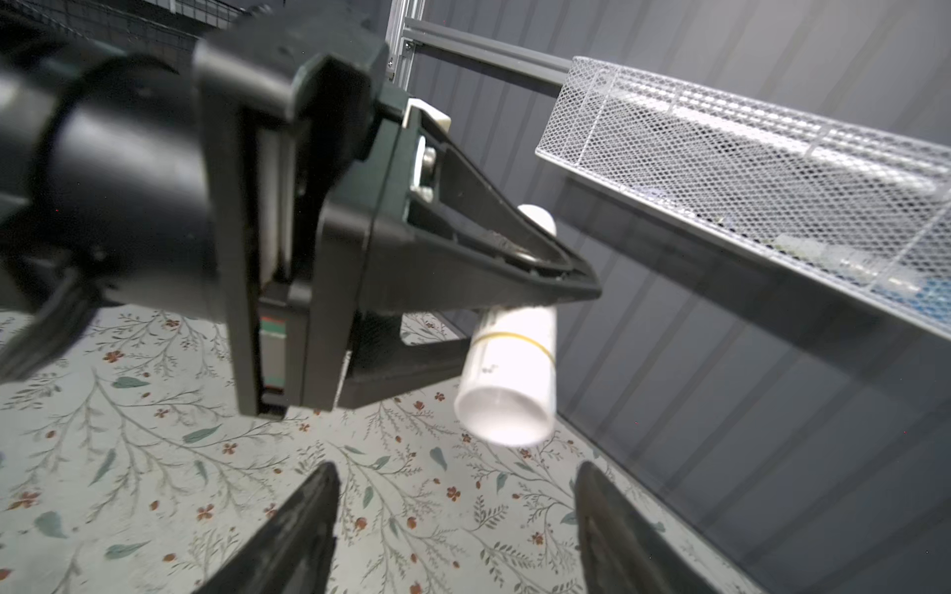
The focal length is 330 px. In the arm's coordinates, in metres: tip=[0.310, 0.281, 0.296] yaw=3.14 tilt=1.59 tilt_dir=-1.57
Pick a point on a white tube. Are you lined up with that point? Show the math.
White tube: at (509, 380)
Where the gripper would land if it went straight down: (454, 480)
Gap right in the picture ≈ 0.002 m
Gap up in the picture ≈ 0.000 m
Picture right, in the arm's axes = (cos(yaw), sin(yaw)) = (cos(3.14), sin(3.14)) = (-1.000, 0.002)
Picture up, in the arm's axes = (-sin(yaw), cos(yaw)) = (-0.002, -1.000)
Move = gap right × picture right + gap up × picture up = 0.002 × (-1.000, 0.002) + 0.000 × (-0.002, -1.000) = (-0.002, 0.000) m
Target = tip + move = (0.310, 0.281) + (-0.002, 0.000) = (0.308, 0.281) m
Distance to move = √((-0.002)² + 0.000²) = 0.002 m
Lined up (within 0.02 m)? 0.002 < 0.02, so yes
